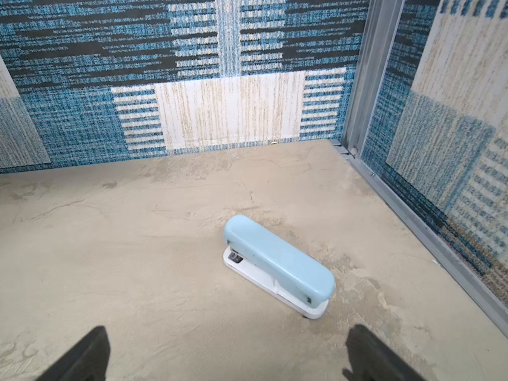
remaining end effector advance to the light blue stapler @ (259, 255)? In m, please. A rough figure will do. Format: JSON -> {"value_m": 0.11}
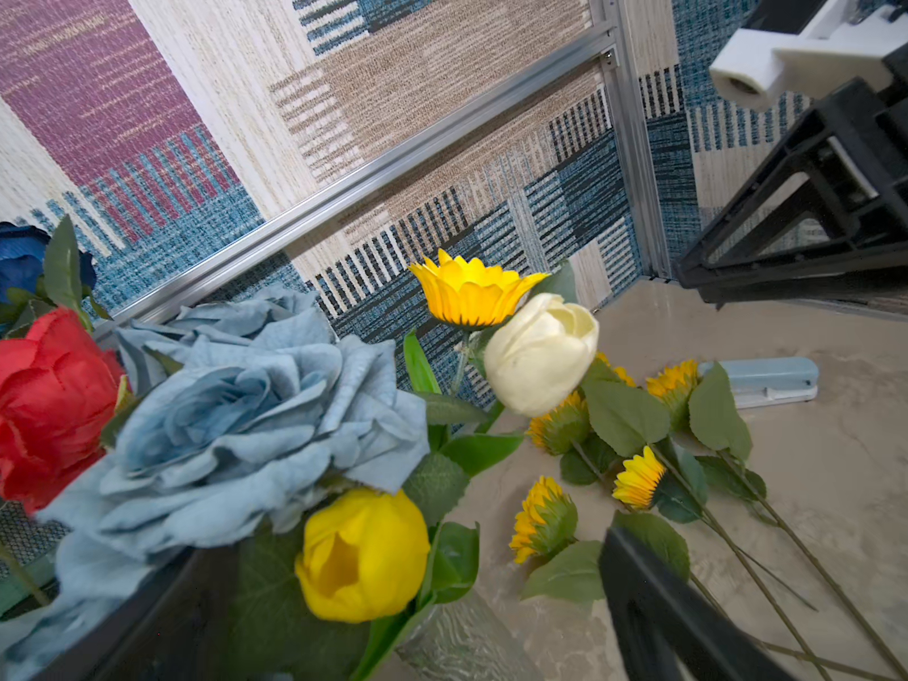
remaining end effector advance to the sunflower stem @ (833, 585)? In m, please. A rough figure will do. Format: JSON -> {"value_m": 0.11}
